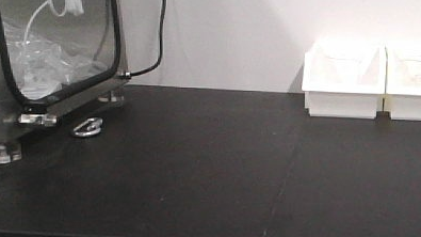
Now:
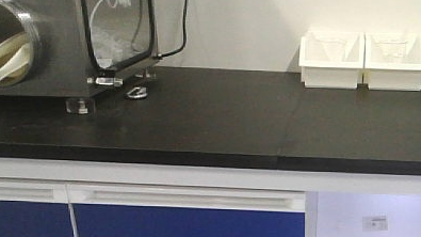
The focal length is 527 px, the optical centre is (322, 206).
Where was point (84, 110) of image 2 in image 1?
[5, 158]
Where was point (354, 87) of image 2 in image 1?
[372, 116]
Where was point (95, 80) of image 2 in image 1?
[18, 118]
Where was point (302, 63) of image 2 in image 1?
[305, 87]
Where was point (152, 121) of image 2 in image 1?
[93, 176]
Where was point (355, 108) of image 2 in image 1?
[373, 149]
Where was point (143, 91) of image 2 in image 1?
[97, 125]
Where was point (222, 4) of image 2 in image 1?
[209, 10]
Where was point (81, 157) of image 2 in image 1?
out of view
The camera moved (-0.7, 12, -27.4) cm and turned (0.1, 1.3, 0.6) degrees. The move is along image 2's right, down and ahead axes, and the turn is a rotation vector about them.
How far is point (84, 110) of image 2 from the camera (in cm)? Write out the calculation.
Same point in image 1: (5, 158)
Lens distortion: small
Corrected for the turn = (5, 158) rotated by (-0.1, -1.3, -0.6) degrees = (-12, 162)
Disparity in x = -12 - 84 = -96 px
Pixels from centre = -12 - 322 = -334 px
Depth = (focal length * move right - pixels from centre * move ahead) / disparity = (527 * (-0.7) - (-334) * (-27.4)) / (-96) = (-368.9 - 9151.6) / (-96) = -9520.5 / (-96) = 99.2 cm
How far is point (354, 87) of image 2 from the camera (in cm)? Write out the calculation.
Same point in image 1: (372, 116)
Lens distortion: small
Corrected for the turn = (372, 116) rotated by (-0.1, -1.3, -0.6) degrees = (359, 117)
Disparity in y = 117 - 87 = 30 px
Pixels from centre = 117 - 206 = -89 px
Depth = (focal length * move down - pixels from centre * move ahead) / disparity = (527 * 12 - (-89) * (-27.4)) / 30 = (6324 - 2438.6) / 30 = 3885.4 / 30 = 129.5 cm
